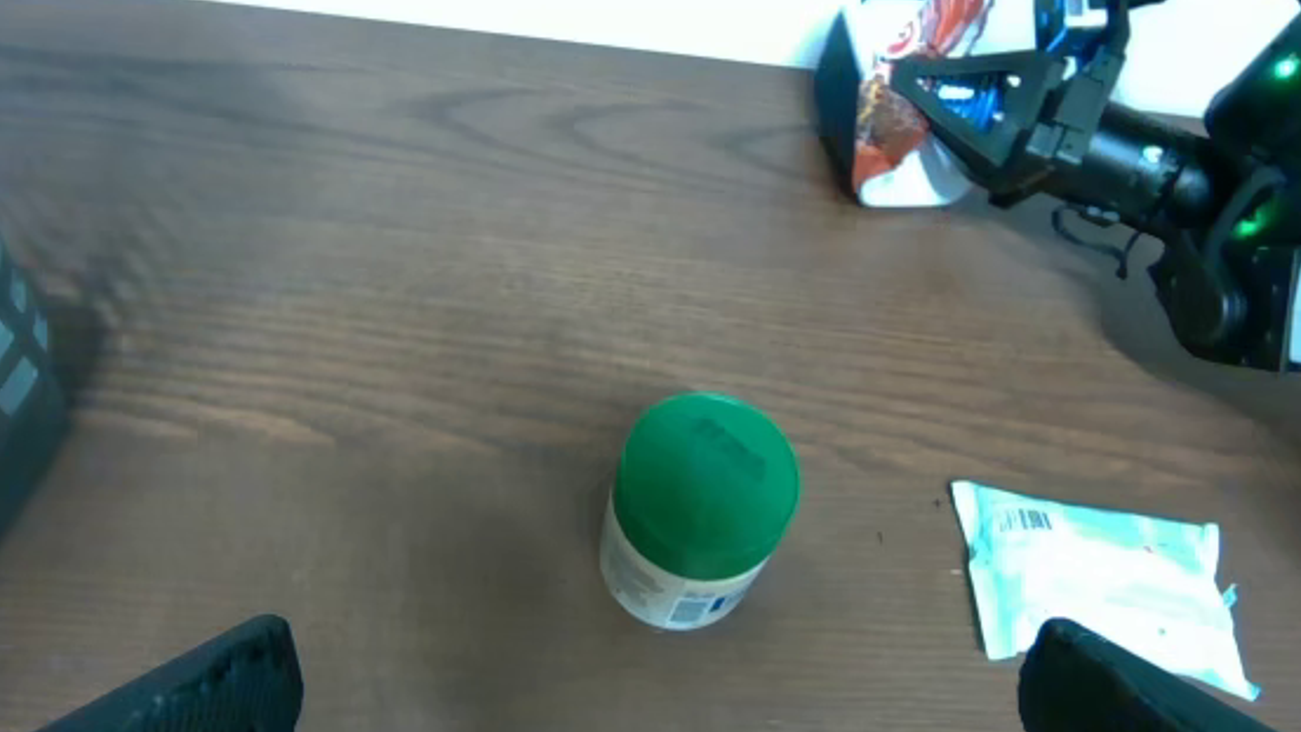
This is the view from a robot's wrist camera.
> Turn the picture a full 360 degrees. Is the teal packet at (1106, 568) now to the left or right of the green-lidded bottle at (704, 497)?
right
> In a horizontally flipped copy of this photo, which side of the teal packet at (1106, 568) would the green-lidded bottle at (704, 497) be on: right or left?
right
